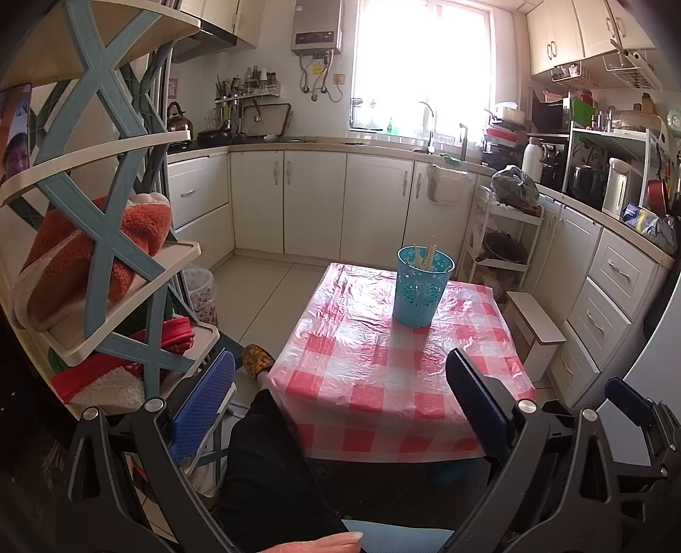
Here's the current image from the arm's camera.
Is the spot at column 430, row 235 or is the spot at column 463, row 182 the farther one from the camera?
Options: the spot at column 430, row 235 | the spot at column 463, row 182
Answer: the spot at column 430, row 235
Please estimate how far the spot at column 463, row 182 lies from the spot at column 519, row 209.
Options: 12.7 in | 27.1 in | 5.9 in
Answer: 12.7 in
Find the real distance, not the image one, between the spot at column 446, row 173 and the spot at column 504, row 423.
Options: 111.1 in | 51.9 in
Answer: 51.9 in
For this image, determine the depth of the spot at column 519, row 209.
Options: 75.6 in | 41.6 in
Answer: 41.6 in
